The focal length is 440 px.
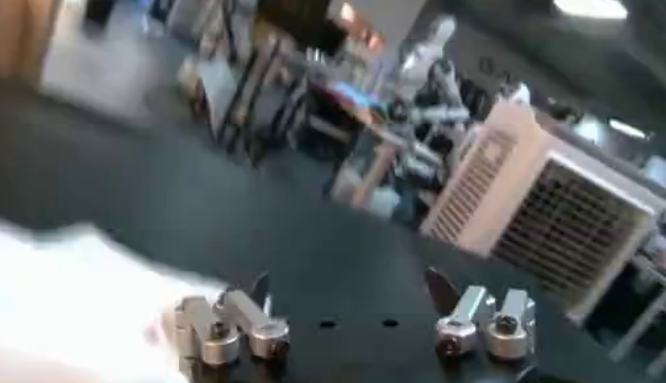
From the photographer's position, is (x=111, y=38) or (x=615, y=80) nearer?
(x=111, y=38)

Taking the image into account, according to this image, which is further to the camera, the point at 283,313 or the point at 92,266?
the point at 283,313

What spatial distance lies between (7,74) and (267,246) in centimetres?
38.4

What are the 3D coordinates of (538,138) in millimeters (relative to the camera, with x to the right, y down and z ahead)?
(673, -172, 1415)

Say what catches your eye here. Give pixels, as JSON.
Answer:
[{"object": "white T-shirt", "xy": [30, 315]}]

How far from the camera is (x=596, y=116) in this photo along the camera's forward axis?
6.60m

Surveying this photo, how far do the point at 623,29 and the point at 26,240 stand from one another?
7926 millimetres

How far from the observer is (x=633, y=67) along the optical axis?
250.11 inches

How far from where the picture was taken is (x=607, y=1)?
225.91 inches

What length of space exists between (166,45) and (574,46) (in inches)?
230.80

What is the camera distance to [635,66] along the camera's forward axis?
6.34 meters

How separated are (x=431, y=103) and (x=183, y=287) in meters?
3.10

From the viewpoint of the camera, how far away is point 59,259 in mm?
288

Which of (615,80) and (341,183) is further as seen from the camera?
(615,80)

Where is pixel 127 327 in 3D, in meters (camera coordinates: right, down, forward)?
(-0.126, 0.083, 0.266)

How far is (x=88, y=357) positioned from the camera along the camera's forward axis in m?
0.23

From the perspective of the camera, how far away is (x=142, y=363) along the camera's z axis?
249 mm

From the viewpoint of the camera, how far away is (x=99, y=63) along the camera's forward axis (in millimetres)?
3410
